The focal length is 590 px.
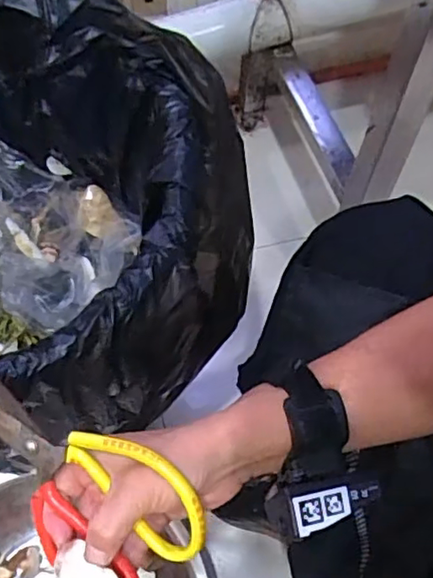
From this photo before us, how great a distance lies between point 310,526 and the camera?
13.56 inches

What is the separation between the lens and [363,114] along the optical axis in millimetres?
1239

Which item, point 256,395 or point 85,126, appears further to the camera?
point 85,126

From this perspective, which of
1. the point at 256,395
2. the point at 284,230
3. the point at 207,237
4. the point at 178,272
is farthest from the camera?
the point at 284,230

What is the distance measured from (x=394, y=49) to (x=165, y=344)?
37.19 inches

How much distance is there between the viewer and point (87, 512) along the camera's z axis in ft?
1.175

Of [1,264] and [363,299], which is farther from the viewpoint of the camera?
[1,264]

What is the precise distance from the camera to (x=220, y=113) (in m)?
0.568

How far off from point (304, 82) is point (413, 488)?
2.137 feet

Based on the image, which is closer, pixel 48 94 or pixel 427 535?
pixel 427 535

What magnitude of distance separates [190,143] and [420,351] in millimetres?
259

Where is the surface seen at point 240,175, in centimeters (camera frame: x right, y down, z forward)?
(2.1, -10.3, 57.3)

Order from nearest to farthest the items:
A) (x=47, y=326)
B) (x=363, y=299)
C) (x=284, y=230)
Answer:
(x=363, y=299), (x=47, y=326), (x=284, y=230)

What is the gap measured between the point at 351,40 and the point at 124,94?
0.714 meters

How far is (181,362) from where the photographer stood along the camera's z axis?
0.597 m

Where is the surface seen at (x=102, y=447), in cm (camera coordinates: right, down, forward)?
(-6.6, 9.1, 33.0)

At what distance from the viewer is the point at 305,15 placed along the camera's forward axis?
3.023 feet

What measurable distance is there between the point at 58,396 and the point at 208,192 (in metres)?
0.237

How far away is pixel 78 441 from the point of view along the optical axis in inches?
13.27

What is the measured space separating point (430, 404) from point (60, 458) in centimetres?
22.2

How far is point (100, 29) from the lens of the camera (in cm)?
55.3

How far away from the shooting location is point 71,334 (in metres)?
0.411

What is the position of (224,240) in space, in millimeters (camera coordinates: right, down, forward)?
(5, -42, 547)
